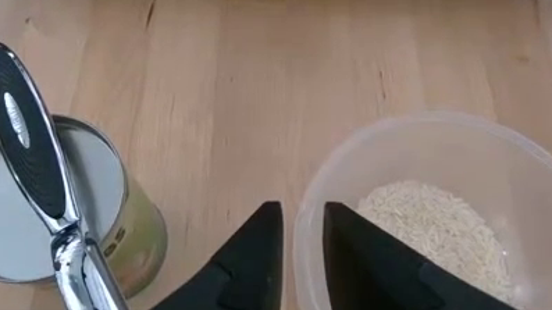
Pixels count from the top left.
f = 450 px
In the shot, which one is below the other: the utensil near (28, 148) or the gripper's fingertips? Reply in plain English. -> The gripper's fingertips appear below the utensil near (28, 148) in the shot.
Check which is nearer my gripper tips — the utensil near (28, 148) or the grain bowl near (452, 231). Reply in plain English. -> The utensil sits closer.
